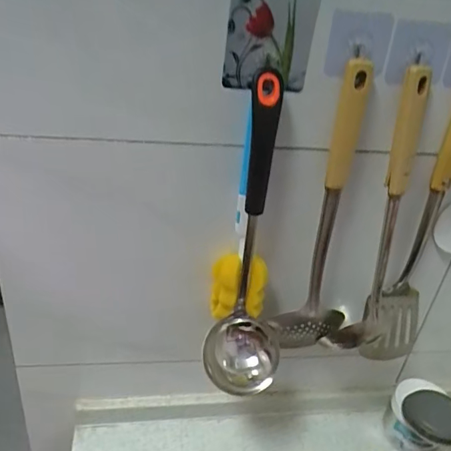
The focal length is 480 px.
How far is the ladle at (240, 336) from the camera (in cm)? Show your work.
Edges: (254, 78), (250, 396)
True span across the view ≈ 30.9 cm
Span in the image = √((254 - 250)² + (396 - 78)²) = 318 px
Depth = focal length × true span / span in the image = 480 × 30.9 / 318 = 46.6 cm
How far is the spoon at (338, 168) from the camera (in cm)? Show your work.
Edges: (371, 61), (283, 347)
True span across the view ≈ 30.5 cm
Span in the image = √((371 - 283)² + (347 - 61)²) = 299 px
Depth = focal length × true span / span in the image = 480 × 30.5 / 299 = 49.0 cm
